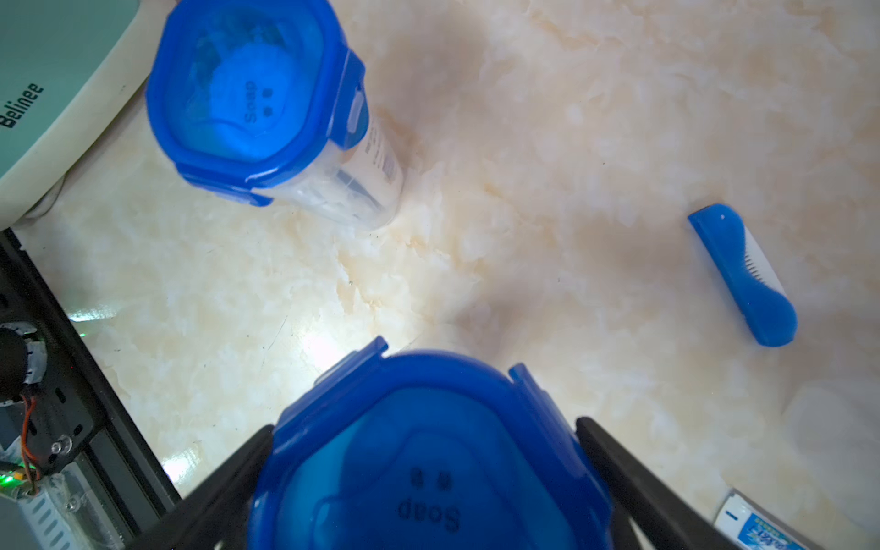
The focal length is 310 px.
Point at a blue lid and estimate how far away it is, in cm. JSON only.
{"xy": [377, 484], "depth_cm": 6.9}
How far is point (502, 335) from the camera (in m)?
0.241
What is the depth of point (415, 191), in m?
0.259
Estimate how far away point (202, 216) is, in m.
0.284
